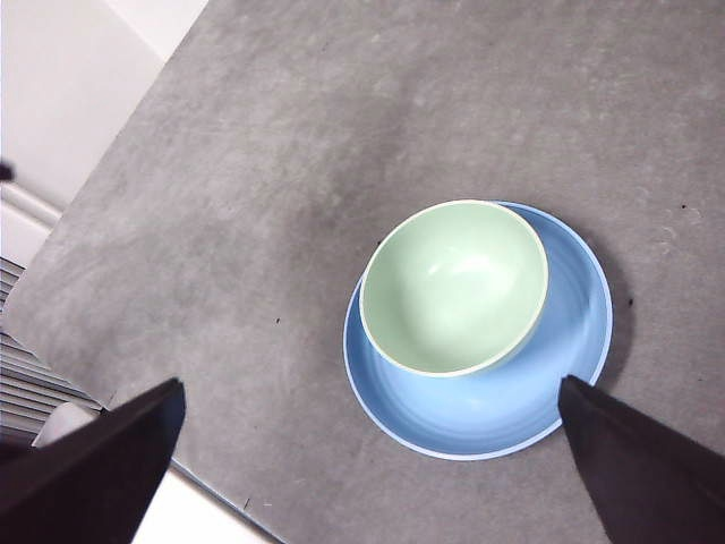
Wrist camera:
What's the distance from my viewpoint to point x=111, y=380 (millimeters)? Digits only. 552
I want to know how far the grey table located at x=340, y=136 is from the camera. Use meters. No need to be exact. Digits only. 0.57
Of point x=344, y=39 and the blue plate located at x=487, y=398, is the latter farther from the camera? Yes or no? No
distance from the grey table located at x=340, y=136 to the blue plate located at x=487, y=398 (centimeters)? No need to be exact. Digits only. 34
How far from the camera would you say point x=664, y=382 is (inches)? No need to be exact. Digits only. 13
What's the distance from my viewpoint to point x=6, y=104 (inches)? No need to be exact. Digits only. 48
